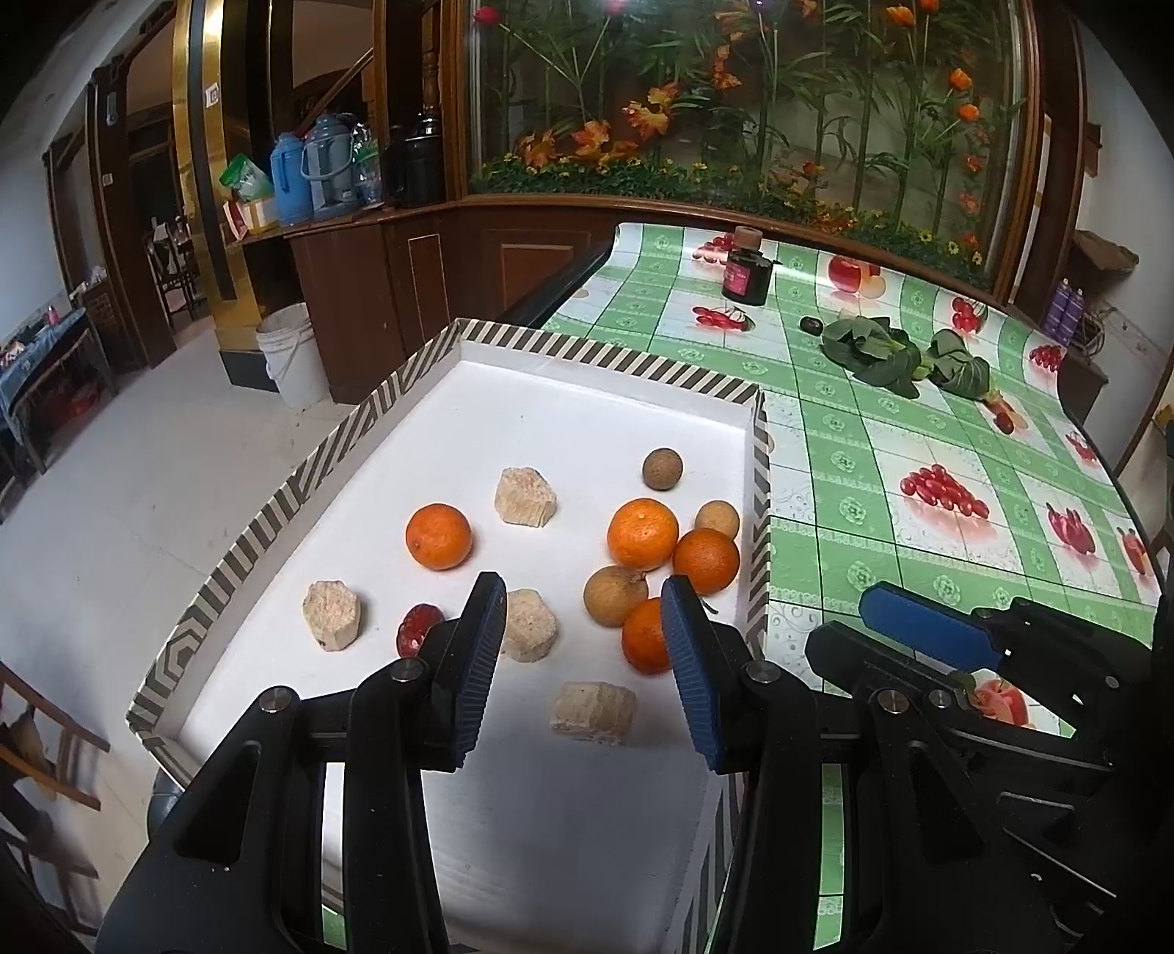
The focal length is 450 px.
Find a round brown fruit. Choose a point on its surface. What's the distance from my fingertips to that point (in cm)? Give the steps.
Where the fingertips would meet: pixel (581, 597), depth ≈ 13.1 cm
Round brown fruit: pixel (613, 591), depth ≈ 18.0 cm
Forward = object depth − fingertip depth = 18.0 − 13.1 = 4.9 cm
Right of the fingertips ≈ 1.3 cm
Down from the fingertips ≈ 1.0 cm
Straight-line distance = √(forward² + right² + down²) = √(4.9² + 1.3² + 1.0²) = 5.2 cm
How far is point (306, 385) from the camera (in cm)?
157.0
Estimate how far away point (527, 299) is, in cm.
46.5
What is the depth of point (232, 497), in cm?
123.5
